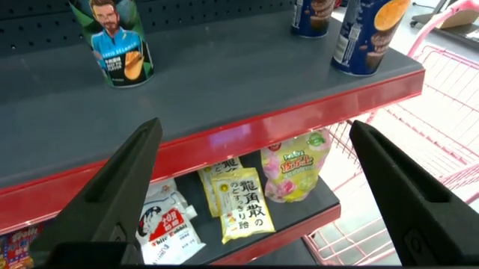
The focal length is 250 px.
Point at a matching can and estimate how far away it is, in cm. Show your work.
Location: (315, 13)
Edge pixels: (293, 15), (329, 20)
Span in pixels = sqrt((329 - 293)**2 + (20 - 15)**2) = 36 px
Actual span ~ 6.1 cm
Depth = focal length * actual span / span in pixels = 250 * 6.1 / 36 = 42.4 cm
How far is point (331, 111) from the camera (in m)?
0.323
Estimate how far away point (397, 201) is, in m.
0.093
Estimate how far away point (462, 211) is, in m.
0.077
